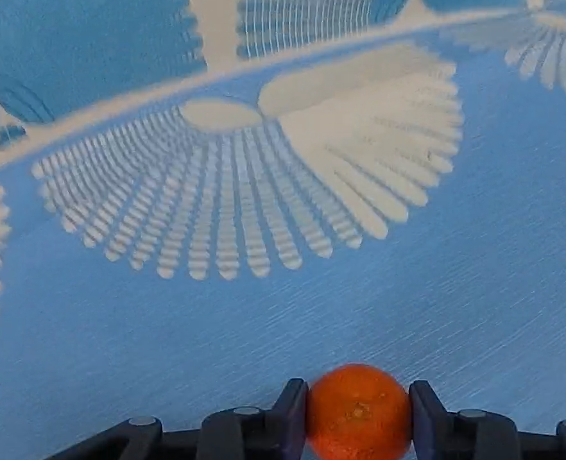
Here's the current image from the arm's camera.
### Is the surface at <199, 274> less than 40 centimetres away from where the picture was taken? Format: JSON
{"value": true}

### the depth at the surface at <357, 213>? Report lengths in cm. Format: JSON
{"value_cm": 23.0}

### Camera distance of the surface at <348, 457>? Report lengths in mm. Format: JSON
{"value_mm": 127}

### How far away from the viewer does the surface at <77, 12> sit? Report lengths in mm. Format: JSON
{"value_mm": 242}

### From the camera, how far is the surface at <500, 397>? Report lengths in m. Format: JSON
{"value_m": 0.166}

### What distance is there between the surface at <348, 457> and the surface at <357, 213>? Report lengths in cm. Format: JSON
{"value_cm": 12.8}

